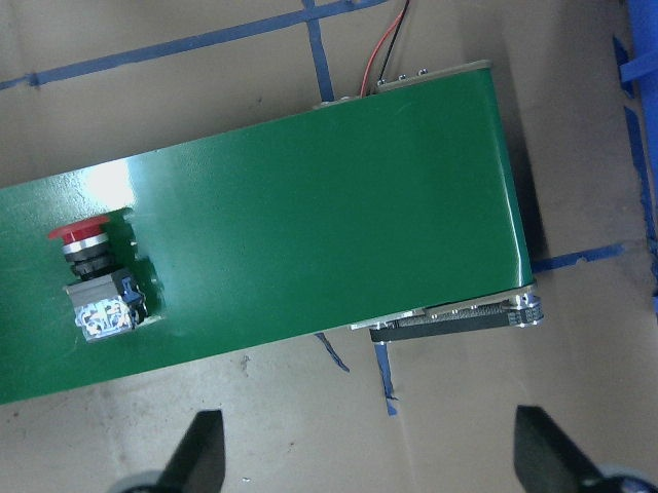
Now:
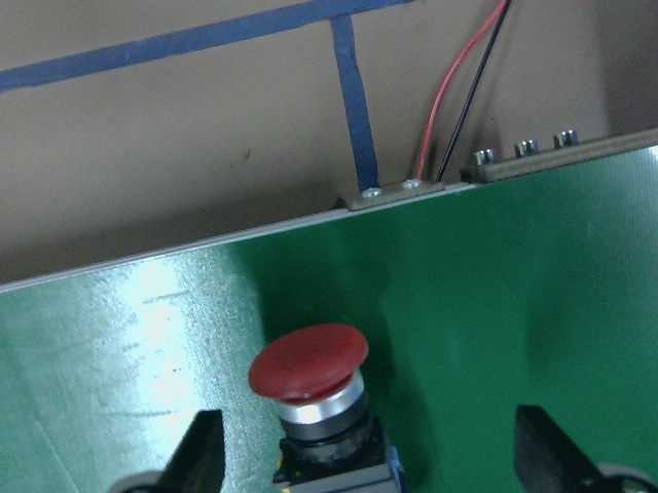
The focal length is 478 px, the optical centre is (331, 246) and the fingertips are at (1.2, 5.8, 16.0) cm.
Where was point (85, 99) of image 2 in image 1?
[166, 69]
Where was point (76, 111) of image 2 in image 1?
[160, 76]
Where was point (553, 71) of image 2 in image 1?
[435, 48]
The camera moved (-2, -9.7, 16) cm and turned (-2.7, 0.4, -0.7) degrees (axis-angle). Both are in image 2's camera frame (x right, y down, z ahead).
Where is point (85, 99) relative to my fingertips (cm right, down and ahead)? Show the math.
In image 1: (166, 69)
Lens distortion: small
Corrected for the turn = (166, 69) rotated by (2.7, -0.4, 0.7) degrees = (161, 40)
Shift in x = 161 − 85 = 76 px
Pixels from centre = 161 − 331 = -170 px
Depth = (focal length × move right − pixels from centre × move ahead) / shift = (478 × (-2) − (-170) × 16) / 76 = (-956 − (-2720)) / 76 = 1764 / 76 = 23.2 cm
Right of the camera = (x − centre x) × depth / focal length = (85 − 331) × 23.2 / 478 = -11.9 cm
Down from the camera = (y − centre y) × depth / focal length = (99 − 246) × 23.2 / 478 = -7.1 cm
Offset = (right, down, depth) − fingertips = (-11.9, -7.1, 23.2) − (1.2, 5.8, 16.0) = (-13.1, -12.9, 7.2) cm
Would the fingertips close on that exact spot? no
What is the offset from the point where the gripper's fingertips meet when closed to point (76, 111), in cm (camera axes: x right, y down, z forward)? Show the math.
In image 1: (160, 76)
Lens distortion: small
Corrected for the turn = (160, 76) rotated by (2.7, -0.4, 0.7) degrees = (155, 48)
Shift in x = 155 − 76 = 79 px
Pixels from centre = 155 − 331 = -176 px
Depth = (focal length × move right − pixels from centre × move ahead) / shift = (478 × (-2) − (-176) × 16) / 79 = (-956 − (-2816)) / 79 = 1860 / 79 = 23.5 cm
Right of the camera = (x − centre x) × depth / focal length = (76 − 331) × 23.5 / 478 = -12.5 cm
Down from the camera = (y − centre y) × depth / focal length = (111 − 246) × 23.5 / 478 = -6.6 cm
Offset = (right, down, depth) − fingertips = (-12.5, -6.6, 23.5) − (1.2, 5.8, 16.0) = (-13.7, -12.4, 7.5) cm
Would the fingertips close on that exact spot? no
